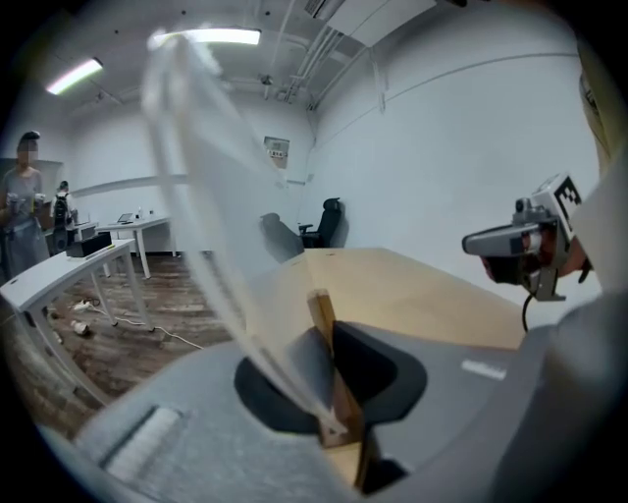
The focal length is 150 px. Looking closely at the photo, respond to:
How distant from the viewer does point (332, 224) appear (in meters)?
1.628

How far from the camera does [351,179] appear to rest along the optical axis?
150.2 cm

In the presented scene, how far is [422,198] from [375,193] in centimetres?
45.9

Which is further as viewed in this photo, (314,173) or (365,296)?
(314,173)

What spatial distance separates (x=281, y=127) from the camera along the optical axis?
6.877 feet

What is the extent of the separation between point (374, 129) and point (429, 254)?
123.1 centimetres

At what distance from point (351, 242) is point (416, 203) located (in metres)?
0.778

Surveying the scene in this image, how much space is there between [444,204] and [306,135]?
2.600 m

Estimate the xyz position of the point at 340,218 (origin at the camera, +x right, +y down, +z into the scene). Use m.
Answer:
(0.250, -0.370, 1.743)

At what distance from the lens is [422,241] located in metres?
0.849

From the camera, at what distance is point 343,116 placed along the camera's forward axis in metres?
1.529

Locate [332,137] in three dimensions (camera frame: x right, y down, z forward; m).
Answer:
(0.187, -1.619, 1.831)

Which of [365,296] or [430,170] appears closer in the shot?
[365,296]

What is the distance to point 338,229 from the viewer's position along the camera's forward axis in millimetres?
1784

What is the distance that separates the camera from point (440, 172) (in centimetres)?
69.4

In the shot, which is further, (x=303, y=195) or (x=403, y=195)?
(x=303, y=195)

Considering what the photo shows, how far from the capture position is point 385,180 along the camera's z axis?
110.3 cm

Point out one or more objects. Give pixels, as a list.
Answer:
- card stand [325, 317]
- clear sheet [195, 187]
